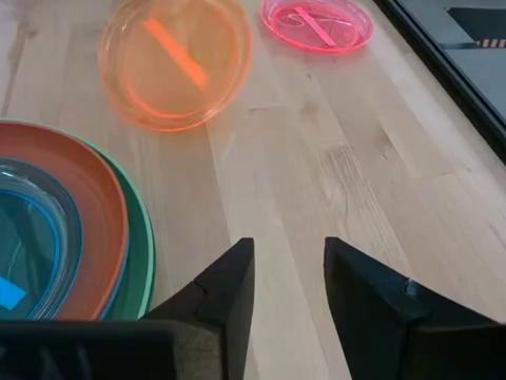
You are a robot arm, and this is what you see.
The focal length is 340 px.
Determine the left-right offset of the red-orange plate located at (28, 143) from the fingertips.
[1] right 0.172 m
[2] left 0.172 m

[2] left 0.172 m

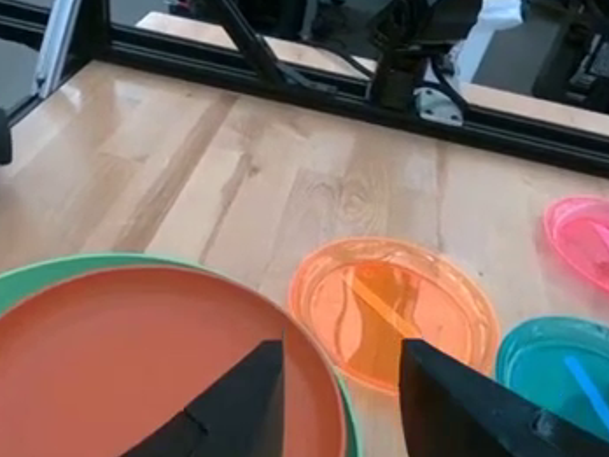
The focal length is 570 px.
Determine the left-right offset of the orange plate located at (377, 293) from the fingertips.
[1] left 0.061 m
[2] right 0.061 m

[2] right 0.061 m

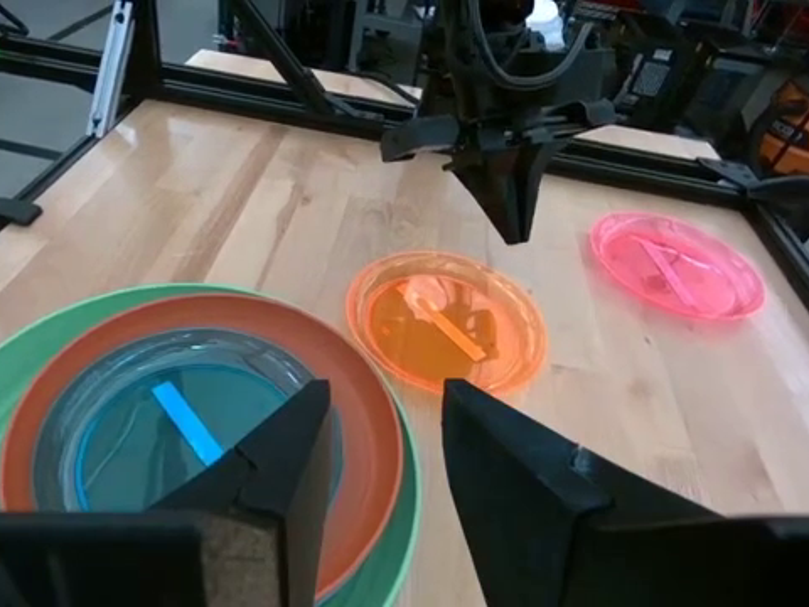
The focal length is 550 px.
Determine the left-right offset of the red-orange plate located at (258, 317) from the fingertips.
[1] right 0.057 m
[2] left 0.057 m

[2] left 0.057 m

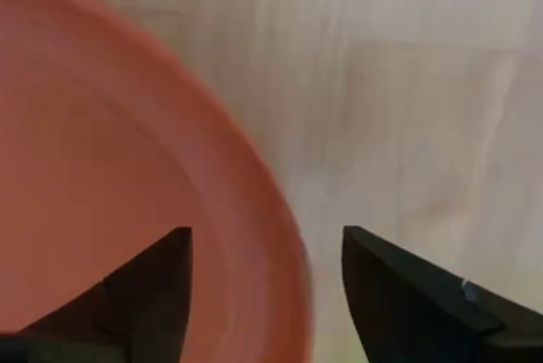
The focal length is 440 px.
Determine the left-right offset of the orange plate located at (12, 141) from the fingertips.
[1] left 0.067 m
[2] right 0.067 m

[1] left 0.067 m

